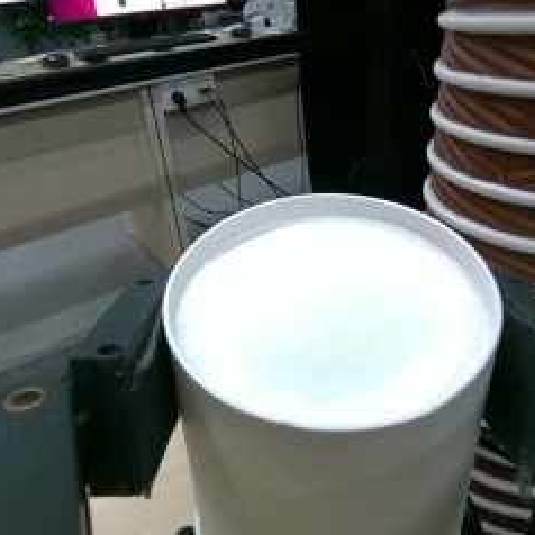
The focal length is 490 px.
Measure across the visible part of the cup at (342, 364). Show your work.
True size ≈ 4.8 cm
Opposite edges: (174, 364), (491, 364)
Size in the image = 491 − 174 = 317 px
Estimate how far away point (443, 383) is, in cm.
7.3
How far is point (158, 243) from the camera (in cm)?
180.6
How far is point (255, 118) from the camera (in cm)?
160.5
